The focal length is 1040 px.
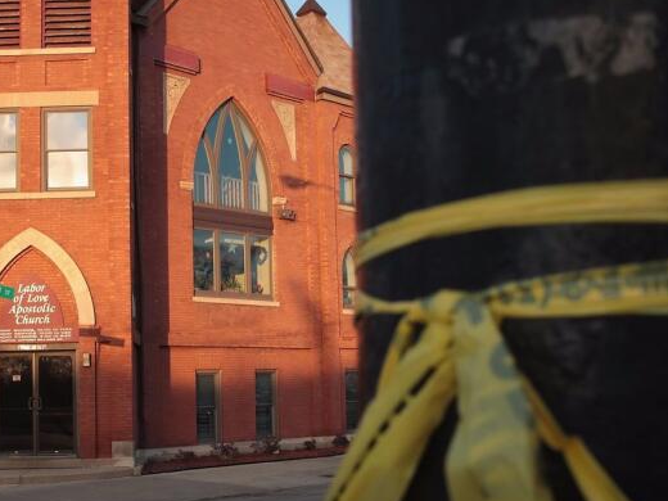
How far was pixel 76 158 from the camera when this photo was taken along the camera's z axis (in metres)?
22.5

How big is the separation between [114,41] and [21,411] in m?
8.26

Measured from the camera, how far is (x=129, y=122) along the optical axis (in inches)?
892

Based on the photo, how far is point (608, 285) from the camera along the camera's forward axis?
1.02 metres

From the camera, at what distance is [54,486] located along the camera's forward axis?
63.4 ft

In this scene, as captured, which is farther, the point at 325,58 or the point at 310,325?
the point at 325,58

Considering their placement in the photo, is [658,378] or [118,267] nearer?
[658,378]

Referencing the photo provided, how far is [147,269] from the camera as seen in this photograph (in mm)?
23814

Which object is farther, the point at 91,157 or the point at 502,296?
the point at 91,157

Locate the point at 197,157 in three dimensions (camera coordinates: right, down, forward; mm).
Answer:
(-3342, -2265, 25373)

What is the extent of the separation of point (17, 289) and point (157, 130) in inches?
203

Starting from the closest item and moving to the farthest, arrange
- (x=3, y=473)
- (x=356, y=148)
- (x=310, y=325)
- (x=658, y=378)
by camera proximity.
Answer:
(x=658, y=378), (x=356, y=148), (x=3, y=473), (x=310, y=325)

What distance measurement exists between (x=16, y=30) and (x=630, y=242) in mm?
23422

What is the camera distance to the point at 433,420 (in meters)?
1.07

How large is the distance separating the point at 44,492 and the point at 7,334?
15.0ft

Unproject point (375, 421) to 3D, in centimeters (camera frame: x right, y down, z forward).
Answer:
(4, 18, 112)

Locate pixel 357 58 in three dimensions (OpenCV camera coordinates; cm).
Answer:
(3, -25, 136)

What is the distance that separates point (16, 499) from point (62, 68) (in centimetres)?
983

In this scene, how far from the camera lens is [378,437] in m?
1.11

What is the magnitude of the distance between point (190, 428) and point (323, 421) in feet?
15.0

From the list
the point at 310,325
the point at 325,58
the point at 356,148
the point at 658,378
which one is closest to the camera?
the point at 658,378

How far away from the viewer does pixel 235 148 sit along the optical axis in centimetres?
2652

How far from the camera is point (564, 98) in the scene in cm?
107
